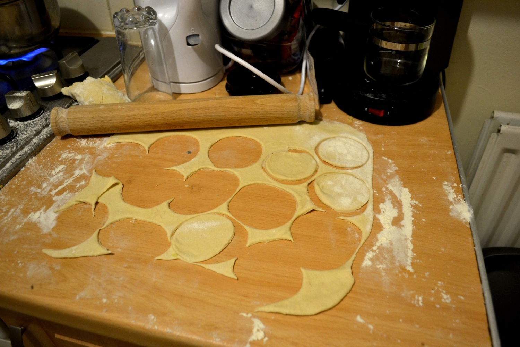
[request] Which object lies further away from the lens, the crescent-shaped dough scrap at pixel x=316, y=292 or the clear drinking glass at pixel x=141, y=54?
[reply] the clear drinking glass
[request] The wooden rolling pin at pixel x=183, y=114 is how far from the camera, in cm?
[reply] approx. 66.1 cm
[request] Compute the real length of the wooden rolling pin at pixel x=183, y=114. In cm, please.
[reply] approx. 38.5 cm
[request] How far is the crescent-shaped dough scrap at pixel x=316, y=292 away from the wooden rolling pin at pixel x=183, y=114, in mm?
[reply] approx. 327 mm
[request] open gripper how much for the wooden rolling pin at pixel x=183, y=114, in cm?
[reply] approx. 4.2 cm
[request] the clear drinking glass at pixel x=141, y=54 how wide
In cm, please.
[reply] approx. 6.8 cm
